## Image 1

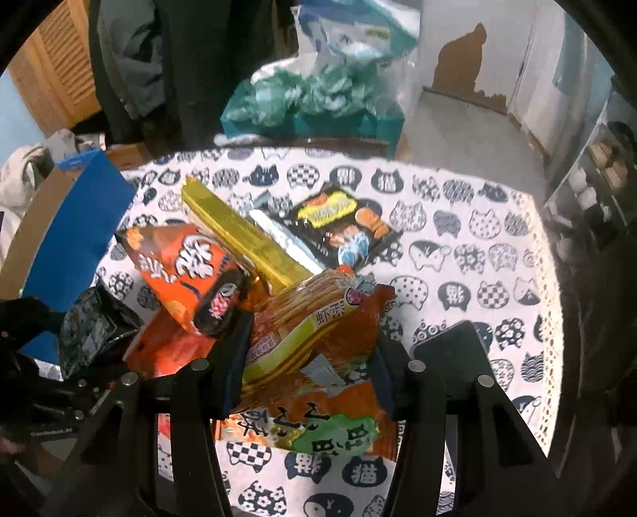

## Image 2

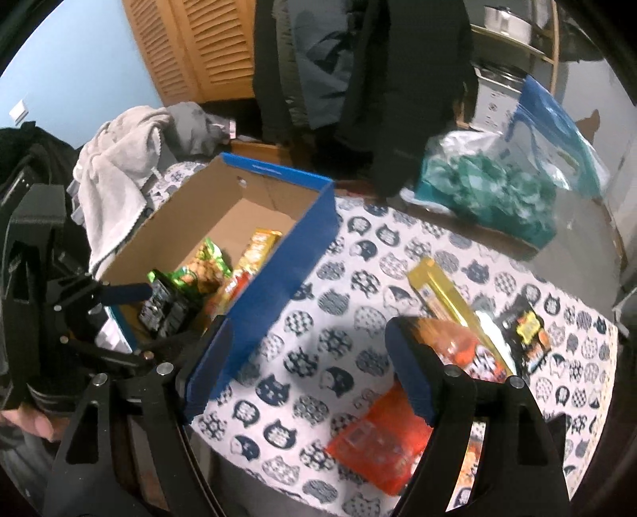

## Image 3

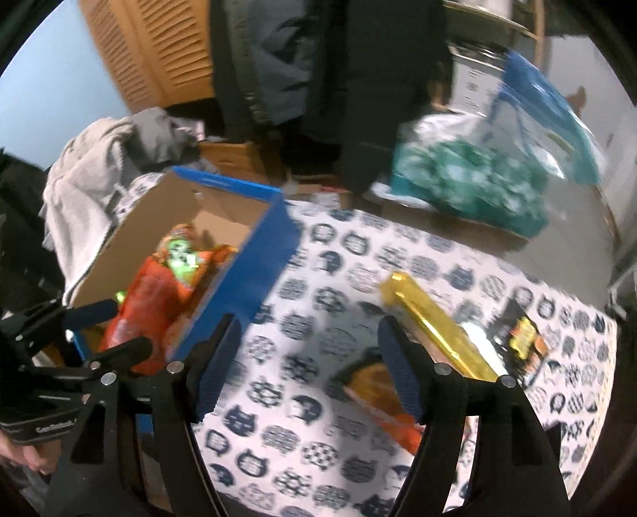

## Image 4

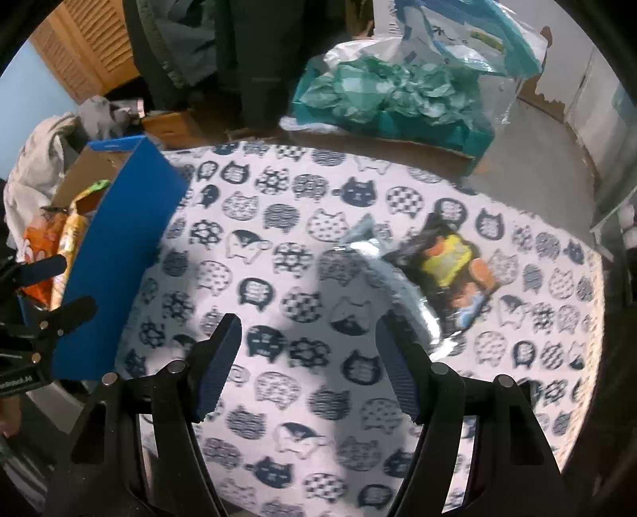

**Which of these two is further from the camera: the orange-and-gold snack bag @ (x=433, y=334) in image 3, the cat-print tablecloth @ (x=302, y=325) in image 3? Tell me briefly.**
The cat-print tablecloth, by depth.

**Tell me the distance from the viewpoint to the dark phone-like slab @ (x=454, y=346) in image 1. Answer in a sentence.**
Its depth is about 191mm.

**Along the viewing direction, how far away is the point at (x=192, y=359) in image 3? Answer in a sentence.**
It's about 79mm away.

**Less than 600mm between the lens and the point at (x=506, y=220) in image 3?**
yes

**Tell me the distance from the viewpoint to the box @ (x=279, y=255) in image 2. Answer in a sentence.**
The box @ (x=279, y=255) in image 2 sits about 255mm away.

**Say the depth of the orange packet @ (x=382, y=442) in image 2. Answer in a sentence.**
That's 193mm.

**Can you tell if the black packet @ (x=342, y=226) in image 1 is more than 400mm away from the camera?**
no

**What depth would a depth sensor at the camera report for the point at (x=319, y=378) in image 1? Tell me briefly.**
Depth: 96mm.

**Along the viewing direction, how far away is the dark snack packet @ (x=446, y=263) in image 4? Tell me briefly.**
191mm, roughly.

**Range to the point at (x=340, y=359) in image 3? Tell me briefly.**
263mm.

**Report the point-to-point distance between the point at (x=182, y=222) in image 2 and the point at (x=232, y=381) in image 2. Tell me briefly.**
Around 268mm.

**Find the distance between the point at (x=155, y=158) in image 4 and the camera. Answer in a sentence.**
I'd estimate 232mm.

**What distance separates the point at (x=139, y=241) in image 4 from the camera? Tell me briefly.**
Roughly 251mm.

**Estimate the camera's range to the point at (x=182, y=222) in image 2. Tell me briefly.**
Depth: 378mm.

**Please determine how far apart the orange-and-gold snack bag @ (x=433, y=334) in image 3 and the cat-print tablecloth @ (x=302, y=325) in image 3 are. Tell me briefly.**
approx 148mm

